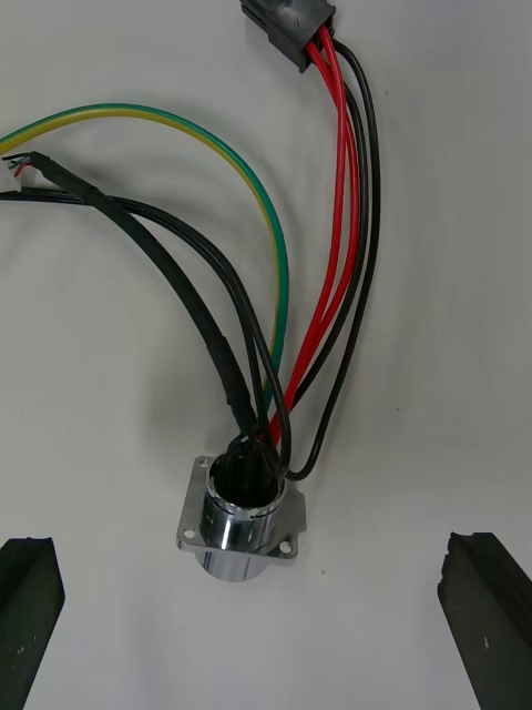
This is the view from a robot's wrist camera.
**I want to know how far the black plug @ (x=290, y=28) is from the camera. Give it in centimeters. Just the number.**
11.0

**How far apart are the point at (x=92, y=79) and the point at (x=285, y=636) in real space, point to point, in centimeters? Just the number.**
17.6

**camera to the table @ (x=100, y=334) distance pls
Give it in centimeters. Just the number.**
13.2

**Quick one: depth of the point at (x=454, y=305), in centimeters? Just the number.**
11.7

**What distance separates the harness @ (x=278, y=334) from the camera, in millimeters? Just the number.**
122

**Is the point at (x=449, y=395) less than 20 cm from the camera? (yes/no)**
yes

